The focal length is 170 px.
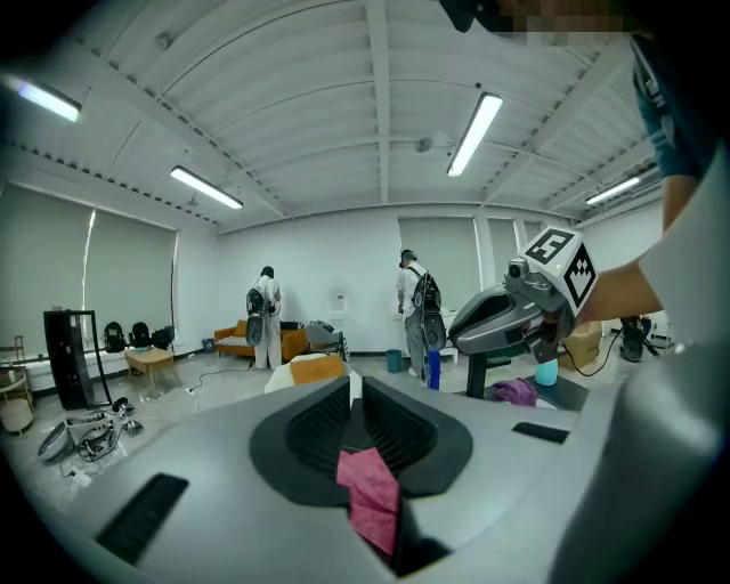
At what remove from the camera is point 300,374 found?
1623mm

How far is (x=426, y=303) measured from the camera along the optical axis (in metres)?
2.211

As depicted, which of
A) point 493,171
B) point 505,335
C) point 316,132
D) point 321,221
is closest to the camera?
point 505,335

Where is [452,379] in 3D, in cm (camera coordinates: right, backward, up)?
(119.7, -202.0, -118.8)

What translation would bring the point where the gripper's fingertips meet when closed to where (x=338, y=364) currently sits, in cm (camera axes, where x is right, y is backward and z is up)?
(-28.8, -173.2, -77.4)

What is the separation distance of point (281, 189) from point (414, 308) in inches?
115.61

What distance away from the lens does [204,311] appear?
125.15 inches

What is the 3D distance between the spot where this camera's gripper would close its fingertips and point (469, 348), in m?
0.129

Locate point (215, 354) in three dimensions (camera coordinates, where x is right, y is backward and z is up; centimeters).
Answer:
(-327.6, -299.8, -140.1)

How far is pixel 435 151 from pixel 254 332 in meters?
3.763

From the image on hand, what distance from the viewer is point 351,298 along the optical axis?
10.697ft

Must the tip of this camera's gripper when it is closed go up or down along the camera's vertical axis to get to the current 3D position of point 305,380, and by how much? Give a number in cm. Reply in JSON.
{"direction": "down", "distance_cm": 85.5}

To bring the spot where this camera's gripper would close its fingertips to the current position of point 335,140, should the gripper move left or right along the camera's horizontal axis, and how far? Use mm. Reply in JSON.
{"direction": "left", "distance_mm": 342}

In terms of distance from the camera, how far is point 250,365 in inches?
100.69

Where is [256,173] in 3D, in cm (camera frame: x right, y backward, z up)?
(-161.4, -206.0, 177.2)

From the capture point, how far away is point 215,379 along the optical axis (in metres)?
1.959

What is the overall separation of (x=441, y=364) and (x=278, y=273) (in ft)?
11.661

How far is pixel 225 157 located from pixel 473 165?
3.574 meters

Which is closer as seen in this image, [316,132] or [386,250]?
[316,132]

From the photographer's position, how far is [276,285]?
2668 millimetres

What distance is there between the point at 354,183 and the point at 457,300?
295.4 cm

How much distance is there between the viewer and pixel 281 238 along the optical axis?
3434 mm

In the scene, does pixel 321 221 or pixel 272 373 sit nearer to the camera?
pixel 272 373

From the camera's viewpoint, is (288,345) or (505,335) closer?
(505,335)

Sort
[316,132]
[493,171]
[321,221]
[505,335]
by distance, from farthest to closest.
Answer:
[321,221]
[493,171]
[316,132]
[505,335]

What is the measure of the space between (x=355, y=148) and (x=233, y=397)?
3511 mm

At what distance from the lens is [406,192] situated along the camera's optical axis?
294.2 centimetres
